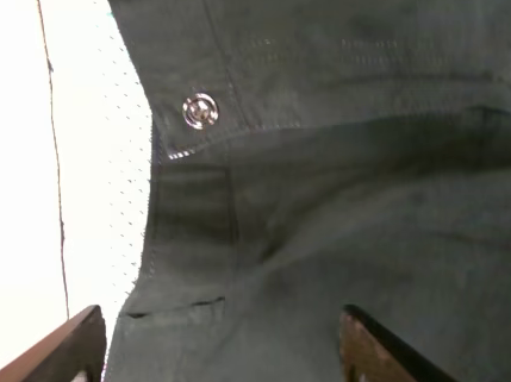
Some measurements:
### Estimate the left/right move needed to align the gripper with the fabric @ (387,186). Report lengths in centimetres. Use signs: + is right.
+8.4

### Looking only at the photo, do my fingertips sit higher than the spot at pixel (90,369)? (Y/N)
Y

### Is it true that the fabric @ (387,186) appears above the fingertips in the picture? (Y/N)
Y

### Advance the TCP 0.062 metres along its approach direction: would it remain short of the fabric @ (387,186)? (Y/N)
Y

